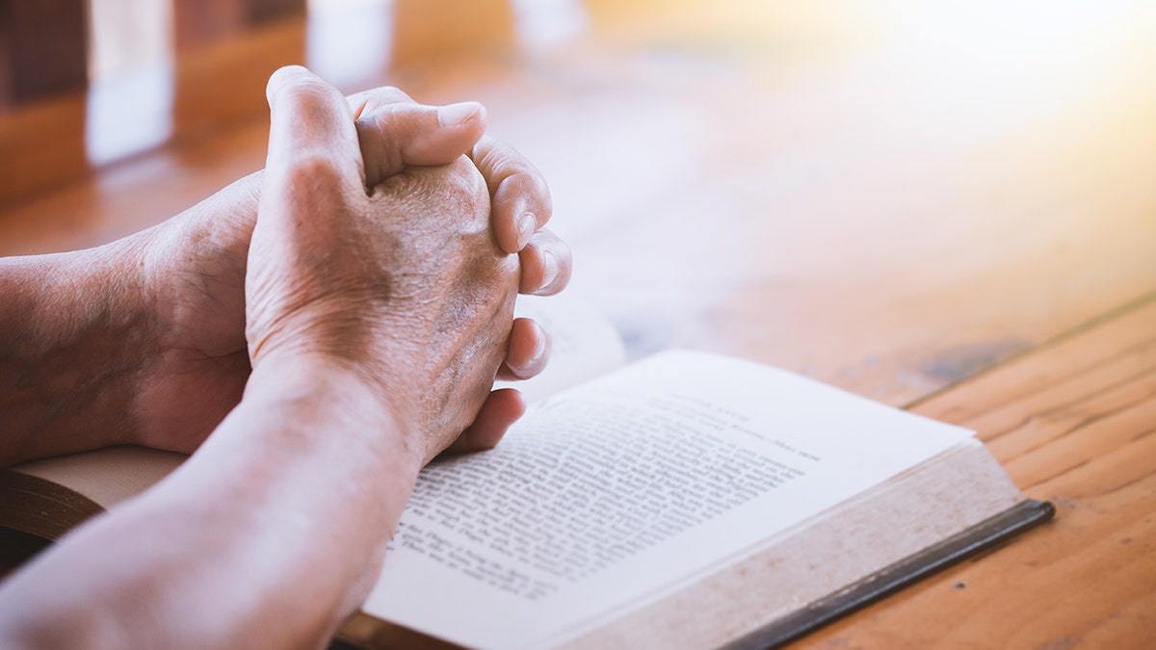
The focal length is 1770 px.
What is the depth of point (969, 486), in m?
0.484
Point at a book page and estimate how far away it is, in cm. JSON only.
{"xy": [632, 496], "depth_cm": 47.8}
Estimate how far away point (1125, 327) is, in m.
0.616
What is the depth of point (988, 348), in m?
0.611
